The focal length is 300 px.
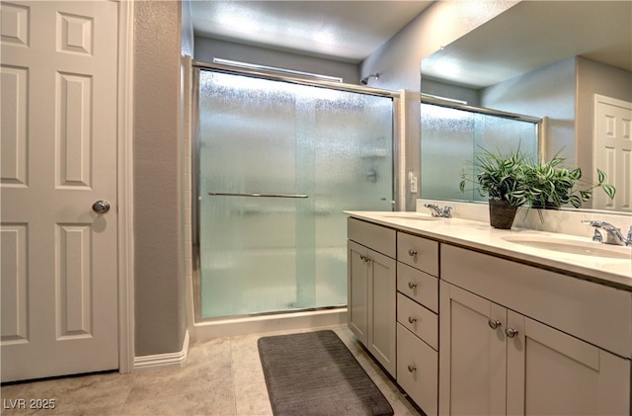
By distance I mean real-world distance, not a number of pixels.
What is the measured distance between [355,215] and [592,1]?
4.63 feet

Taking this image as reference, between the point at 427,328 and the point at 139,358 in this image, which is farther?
the point at 139,358

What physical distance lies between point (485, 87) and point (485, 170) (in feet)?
1.91

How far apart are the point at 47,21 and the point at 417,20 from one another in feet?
7.49

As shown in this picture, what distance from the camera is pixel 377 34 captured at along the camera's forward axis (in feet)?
8.35

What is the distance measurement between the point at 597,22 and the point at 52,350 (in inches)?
114

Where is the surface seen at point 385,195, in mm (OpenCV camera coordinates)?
(574, -106, 2488)

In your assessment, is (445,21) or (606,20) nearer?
(606,20)

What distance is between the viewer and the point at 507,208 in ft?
4.38

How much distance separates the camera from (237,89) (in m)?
2.08

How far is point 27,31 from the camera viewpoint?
1464 millimetres

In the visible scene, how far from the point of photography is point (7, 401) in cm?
138

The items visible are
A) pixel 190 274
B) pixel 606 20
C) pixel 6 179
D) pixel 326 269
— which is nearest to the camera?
pixel 606 20

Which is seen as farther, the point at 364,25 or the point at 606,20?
the point at 364,25

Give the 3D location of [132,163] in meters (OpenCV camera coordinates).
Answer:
(-0.96, -0.23, 1.59)

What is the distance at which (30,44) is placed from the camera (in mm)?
1464

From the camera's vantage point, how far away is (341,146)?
2.36 meters

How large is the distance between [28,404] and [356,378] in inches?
60.2

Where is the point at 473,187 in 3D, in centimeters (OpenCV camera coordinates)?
(96, -13, 184)

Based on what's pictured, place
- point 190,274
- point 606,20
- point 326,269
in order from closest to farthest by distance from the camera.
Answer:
point 606,20
point 190,274
point 326,269

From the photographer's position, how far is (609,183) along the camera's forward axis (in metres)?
1.16

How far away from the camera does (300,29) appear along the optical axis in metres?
2.50

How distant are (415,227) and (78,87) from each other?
179 centimetres
